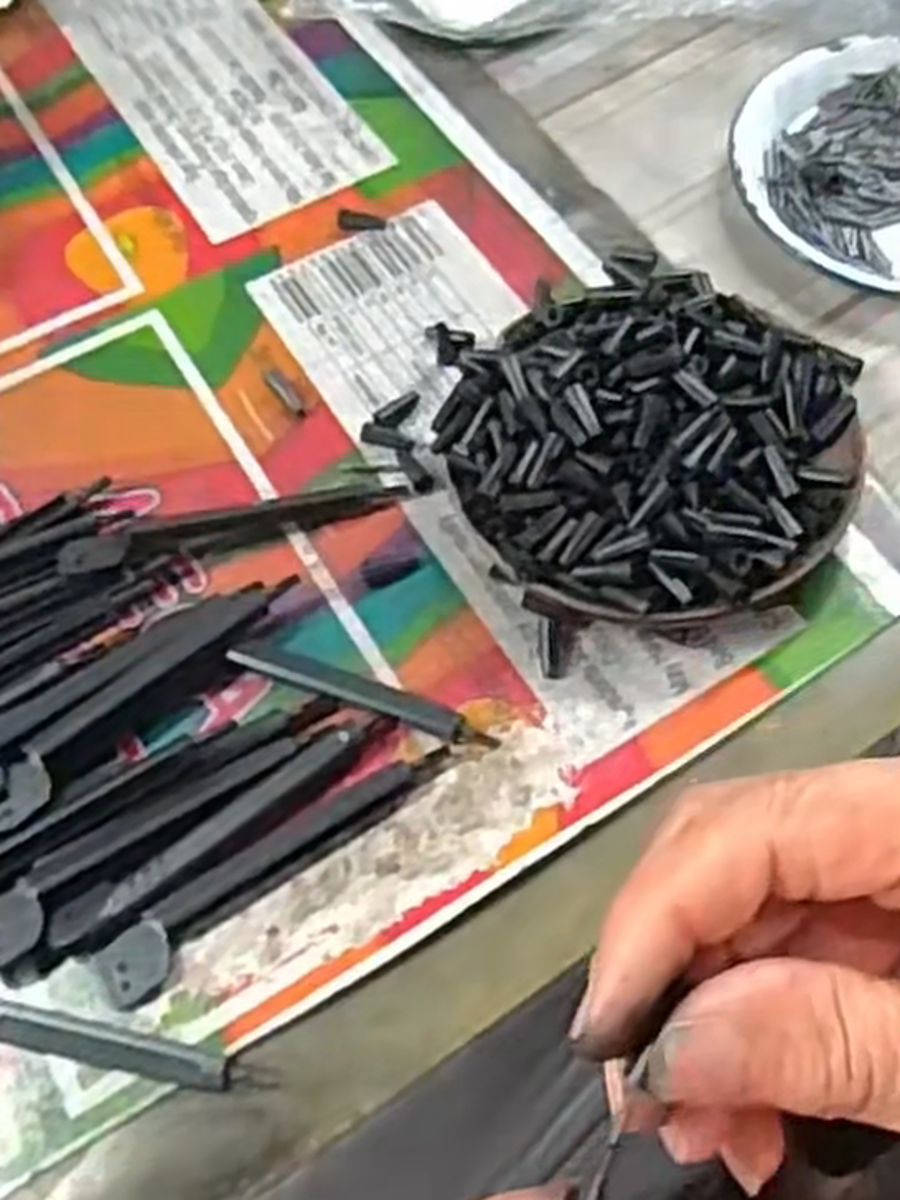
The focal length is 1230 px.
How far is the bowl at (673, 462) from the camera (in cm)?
34.7
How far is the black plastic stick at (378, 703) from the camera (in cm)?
31.8
